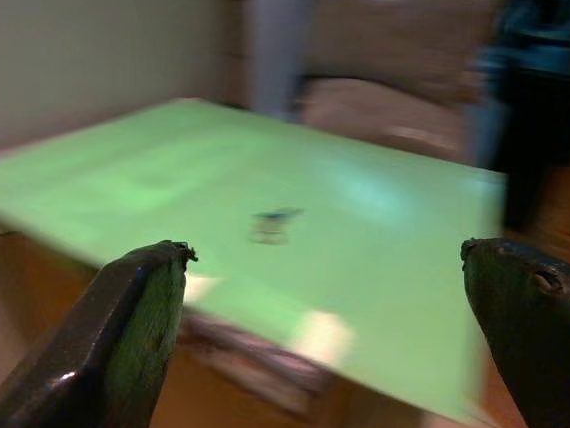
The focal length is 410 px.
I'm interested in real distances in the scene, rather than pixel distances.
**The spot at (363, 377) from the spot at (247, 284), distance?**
Around 13.2 centimetres.

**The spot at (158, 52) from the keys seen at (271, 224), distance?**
Around 52.9 centimetres.

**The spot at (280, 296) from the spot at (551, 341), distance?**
Around 30.2 centimetres.

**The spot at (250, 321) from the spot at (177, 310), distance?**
Around 24.6 centimetres.

